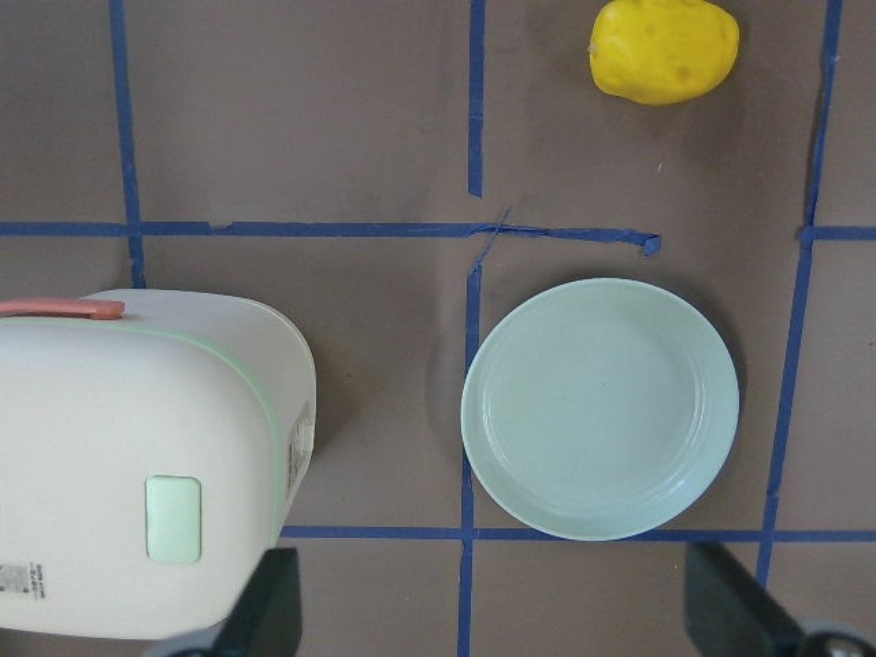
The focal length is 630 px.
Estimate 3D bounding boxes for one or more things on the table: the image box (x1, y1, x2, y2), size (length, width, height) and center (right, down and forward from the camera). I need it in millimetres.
light green plate: [461, 279, 739, 541]; [194, 192, 21]; [118, 61, 467] mm

